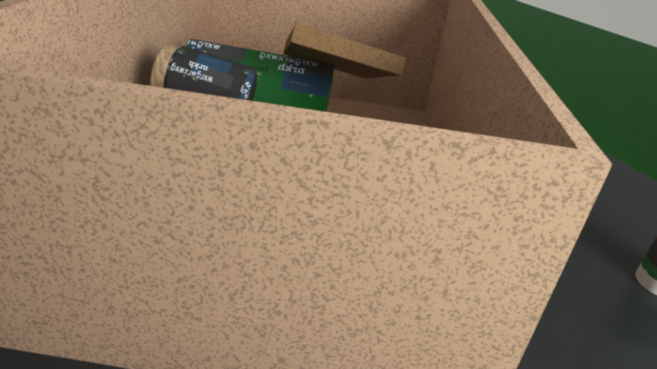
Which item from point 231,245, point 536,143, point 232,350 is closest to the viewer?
point 536,143

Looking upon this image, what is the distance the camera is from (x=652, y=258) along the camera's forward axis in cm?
50.9

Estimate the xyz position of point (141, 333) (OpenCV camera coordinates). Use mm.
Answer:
(-130, 104, 347)

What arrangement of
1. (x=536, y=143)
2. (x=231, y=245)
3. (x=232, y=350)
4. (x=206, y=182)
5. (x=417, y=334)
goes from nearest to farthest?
(x=536, y=143)
(x=206, y=182)
(x=231, y=245)
(x=417, y=334)
(x=232, y=350)

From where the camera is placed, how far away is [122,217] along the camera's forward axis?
29.6 centimetres

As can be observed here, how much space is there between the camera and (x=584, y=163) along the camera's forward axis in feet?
0.81

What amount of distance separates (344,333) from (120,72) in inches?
15.22

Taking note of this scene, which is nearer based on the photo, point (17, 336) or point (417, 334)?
point (417, 334)

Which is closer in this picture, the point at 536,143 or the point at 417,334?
the point at 536,143

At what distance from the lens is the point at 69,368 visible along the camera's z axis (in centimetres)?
36.3

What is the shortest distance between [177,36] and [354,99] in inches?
12.40

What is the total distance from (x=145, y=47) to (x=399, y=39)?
399 mm

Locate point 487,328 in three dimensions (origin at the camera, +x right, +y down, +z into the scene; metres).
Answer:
(0.099, 0.090, 0.310)

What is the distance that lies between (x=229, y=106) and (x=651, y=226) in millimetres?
594

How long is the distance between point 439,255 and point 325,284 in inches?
2.82

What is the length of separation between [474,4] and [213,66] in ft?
1.00

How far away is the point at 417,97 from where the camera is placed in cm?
84.9

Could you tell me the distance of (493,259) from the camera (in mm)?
282

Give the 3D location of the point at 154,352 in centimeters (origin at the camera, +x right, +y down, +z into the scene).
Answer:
(-12.4, 12.0, 35.6)

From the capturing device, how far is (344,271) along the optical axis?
0.980ft

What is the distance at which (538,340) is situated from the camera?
1.439ft

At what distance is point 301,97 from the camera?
2.029 ft
